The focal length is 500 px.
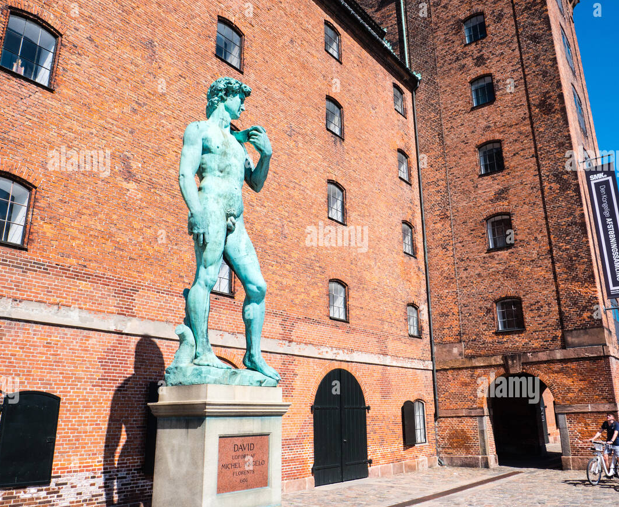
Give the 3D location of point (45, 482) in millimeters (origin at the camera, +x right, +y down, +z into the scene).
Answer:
(-4118, 3582, 7994)

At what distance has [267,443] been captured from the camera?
231 inches

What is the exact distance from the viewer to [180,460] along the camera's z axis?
17.6 feet

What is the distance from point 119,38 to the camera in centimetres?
1080

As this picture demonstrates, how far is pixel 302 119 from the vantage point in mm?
15307

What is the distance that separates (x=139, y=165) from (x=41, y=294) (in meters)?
3.36

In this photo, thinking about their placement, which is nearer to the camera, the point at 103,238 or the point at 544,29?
the point at 103,238

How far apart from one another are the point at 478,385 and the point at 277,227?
32.0 ft

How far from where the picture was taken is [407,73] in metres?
21.5

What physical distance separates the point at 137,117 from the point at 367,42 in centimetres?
1190

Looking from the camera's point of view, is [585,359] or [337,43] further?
[337,43]

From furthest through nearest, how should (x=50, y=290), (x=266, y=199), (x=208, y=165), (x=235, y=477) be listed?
(x=266, y=199)
(x=50, y=290)
(x=208, y=165)
(x=235, y=477)

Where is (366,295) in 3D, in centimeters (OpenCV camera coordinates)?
(187, 137, 1621)

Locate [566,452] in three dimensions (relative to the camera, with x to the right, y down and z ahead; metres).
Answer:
(8.04, 6.22, 15.12)

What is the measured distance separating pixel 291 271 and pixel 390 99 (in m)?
10.3

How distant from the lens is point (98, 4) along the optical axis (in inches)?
417

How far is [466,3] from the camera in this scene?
21.5 meters

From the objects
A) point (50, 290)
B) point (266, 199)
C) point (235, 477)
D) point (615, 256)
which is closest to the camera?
point (235, 477)

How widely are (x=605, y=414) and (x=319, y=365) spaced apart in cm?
896

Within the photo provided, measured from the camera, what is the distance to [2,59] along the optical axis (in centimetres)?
897

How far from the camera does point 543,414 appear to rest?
23.1m

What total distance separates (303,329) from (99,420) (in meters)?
5.87

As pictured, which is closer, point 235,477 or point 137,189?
point 235,477
